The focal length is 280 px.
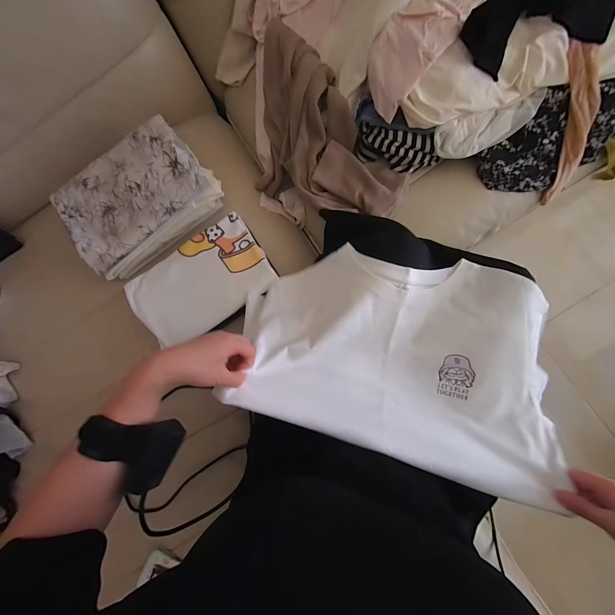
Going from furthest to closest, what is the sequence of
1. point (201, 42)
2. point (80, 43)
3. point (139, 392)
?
point (201, 42) > point (80, 43) > point (139, 392)

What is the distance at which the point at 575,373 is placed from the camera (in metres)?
0.887

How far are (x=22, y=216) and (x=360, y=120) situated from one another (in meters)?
0.736

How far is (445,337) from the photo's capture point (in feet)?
1.331

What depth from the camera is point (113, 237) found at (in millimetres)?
523

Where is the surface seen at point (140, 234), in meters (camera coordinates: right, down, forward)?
(-0.305, -0.134, 0.508)

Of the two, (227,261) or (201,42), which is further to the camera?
(201,42)

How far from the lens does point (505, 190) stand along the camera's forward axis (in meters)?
0.489

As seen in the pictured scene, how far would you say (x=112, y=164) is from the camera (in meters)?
0.517

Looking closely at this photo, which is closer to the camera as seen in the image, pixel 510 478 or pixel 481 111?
pixel 510 478

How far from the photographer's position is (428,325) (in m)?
0.413

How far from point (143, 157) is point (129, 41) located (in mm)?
255

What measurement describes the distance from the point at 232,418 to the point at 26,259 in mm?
596

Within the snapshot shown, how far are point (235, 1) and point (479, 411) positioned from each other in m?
0.834

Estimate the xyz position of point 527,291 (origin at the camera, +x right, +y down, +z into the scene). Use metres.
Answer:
(0.302, -0.022, 0.381)

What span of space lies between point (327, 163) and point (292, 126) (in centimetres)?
8.6

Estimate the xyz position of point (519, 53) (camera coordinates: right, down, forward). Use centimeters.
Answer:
(30.8, -36.9, 40.3)

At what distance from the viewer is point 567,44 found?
15.79 inches

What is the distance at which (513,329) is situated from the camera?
0.383 meters

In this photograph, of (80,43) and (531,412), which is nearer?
(531,412)

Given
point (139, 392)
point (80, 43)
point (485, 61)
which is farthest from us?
point (80, 43)

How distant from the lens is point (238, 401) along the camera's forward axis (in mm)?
350

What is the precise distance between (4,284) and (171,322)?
48.6cm
